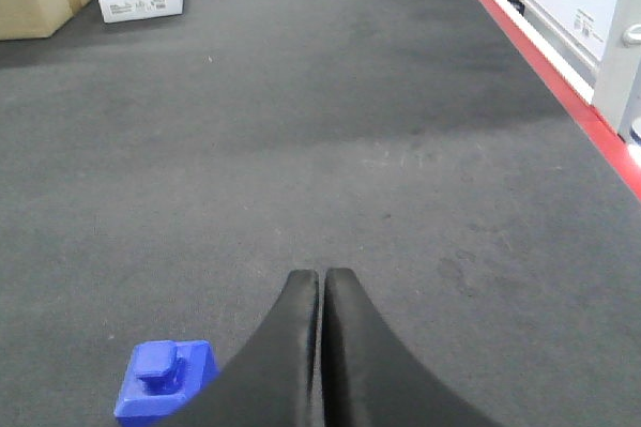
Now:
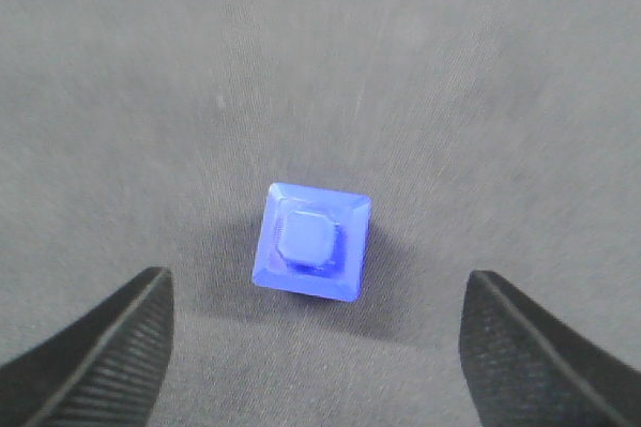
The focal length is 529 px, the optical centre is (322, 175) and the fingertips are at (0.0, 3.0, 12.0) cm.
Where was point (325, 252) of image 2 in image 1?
[168, 362]
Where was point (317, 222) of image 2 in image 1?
[163, 345]
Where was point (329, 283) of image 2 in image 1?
[175, 400]
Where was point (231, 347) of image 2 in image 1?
out of view
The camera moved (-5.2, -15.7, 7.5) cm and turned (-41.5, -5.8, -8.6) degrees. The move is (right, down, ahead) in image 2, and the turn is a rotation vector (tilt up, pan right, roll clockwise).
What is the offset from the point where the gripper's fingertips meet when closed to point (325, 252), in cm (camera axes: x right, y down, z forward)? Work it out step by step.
Same point in image 1: (168, 362)
Lens distortion: small
Without the rotation = (168, 362) rotated by (41.5, 5.8, 8.6) degrees = (227, -60)
Parallax in y = -60 − 252 = -312 px
Pixels from centre = -60 − 175 = -235 px
Depth = (focal length × move down − pixels from centre × move ahead) ÷ parallax = (529 × (-15.7) − (-235) × 7.5) ÷ (-312) = (-8305.3 − (-1762.5)) ÷ (-312) = -6542.8 ÷ (-312) = 21.0 cm
Right of the camera = (x − centre x) × depth ÷ focal length = (325 − 322) × 21.0 ÷ 529 = 0.1 cm
Down from the camera = (y − centre y) × depth ÷ focal length = (252 − 175) × 21.0 ÷ 529 = 3.1 cm
From the fingertips = (right, down, depth) − fingertips = (0.1, 3.1, 21.0) − (0.0, 3.0, 12.0) = (0.1, 0.1, 9.0) cm
Would closing now pinch that exact spot? no
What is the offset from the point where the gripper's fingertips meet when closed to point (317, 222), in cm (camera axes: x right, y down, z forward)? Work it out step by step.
Same point in image 1: (163, 345)
Lens distortion: small
Without the rotation = (163, 345) rotated by (41.5, 5.8, 8.6) degrees = (221, -79)
Parallax in y = -79 − 222 = -301 px
Pixels from centre = -79 − 175 = -254 px
Depth = (focal length × move down − pixels from centre × move ahead) ÷ parallax = (529 × (-15.7) − (-254) × 7.5) ÷ (-301) = (-8305.3 − (-1905)) ÷ (-301) = -6400.3 ÷ (-301) = 21.3 cm
Right of the camera = (x − centre x) × depth ÷ focal length = (317 − 322) × 21.3 ÷ 529 = -0.2 cm
Down from the camera = (y − centre y) × depth ÷ focal length = (222 − 175) × 21.3 ÷ 529 = 1.9 cm
From the fingertips = (right, down, depth) − fingertips = (-0.2, 1.9, 21.3) − (0.0, 3.0, 12.0) = (-0.2, -1.1, 9.3) cm
Would closing now pinch that exact spot? no
